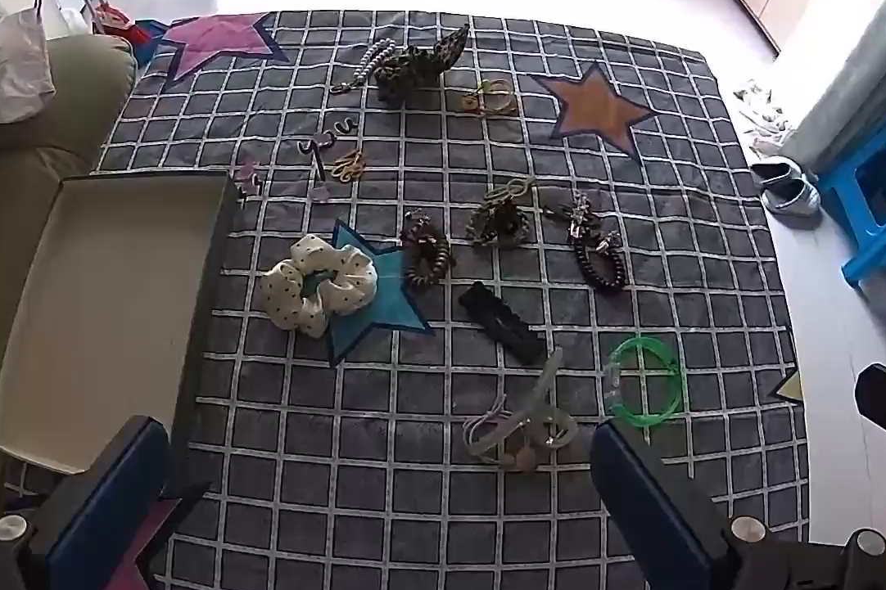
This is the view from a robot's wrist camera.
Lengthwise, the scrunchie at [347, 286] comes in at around 9.3 cm.
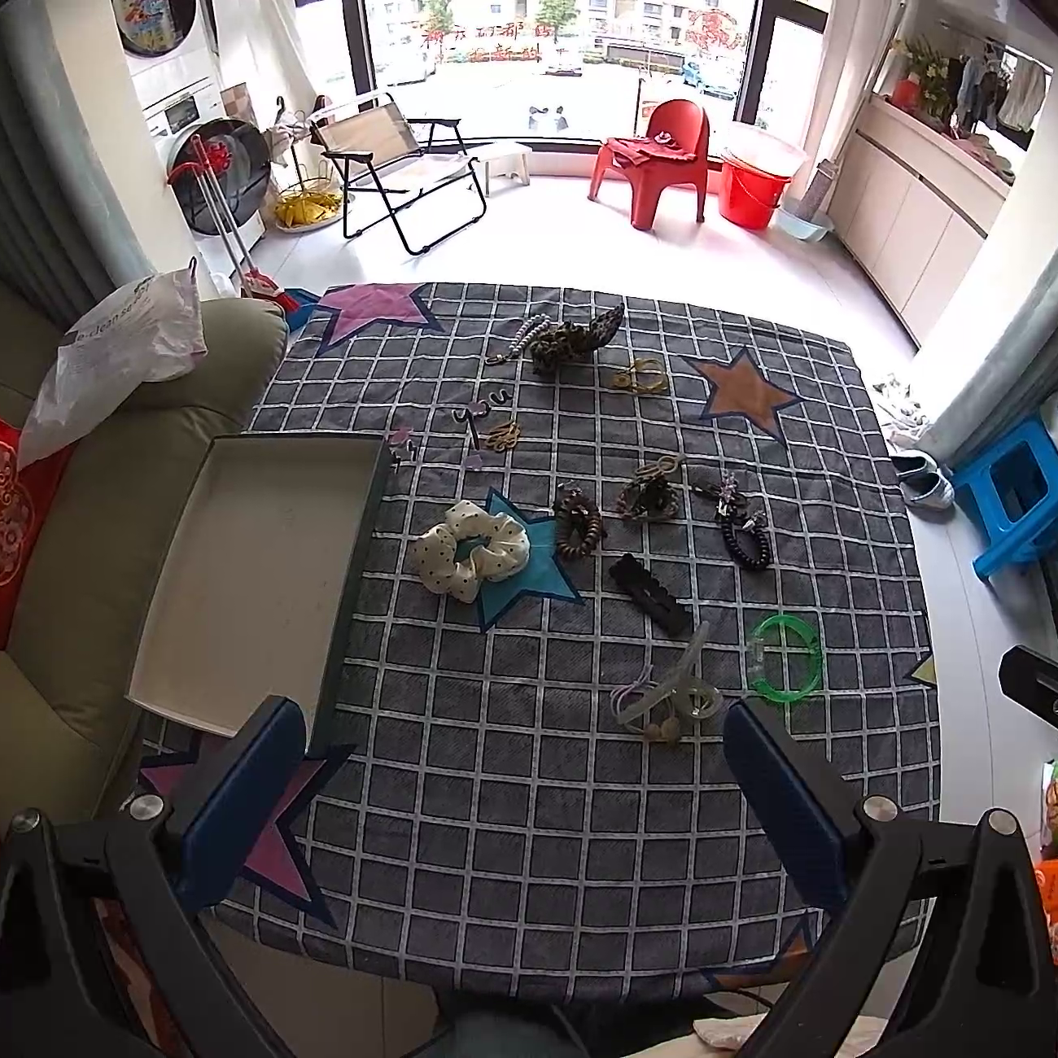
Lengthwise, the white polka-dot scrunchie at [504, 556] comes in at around 9.6 cm.
